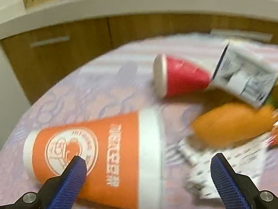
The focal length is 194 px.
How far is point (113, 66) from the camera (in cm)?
31.4
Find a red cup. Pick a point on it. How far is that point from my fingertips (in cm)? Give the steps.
Where the fingertips would meet: at (148, 157), depth ≈ 13.1 cm
Red cup: at (178, 79), depth ≈ 21.5 cm
Ahead = object depth - fingertip depth = 21.5 - 13.1 = 8.4 cm
Right of the fingertips ≈ 3.4 cm
Down from the fingertips ≈ -6.6 cm
Total distance = √(ahead² + right² + down²) = √(8.4² + 3.4² + (-6.6)²) = 11.2 cm
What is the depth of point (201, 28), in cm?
38.4
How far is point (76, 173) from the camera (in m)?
0.103
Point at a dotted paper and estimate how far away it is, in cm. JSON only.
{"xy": [246, 162], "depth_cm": 15.4}
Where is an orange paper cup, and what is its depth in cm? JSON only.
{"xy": [102, 160], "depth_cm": 13.3}
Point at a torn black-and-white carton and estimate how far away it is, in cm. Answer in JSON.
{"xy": [245, 79], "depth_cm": 15.8}
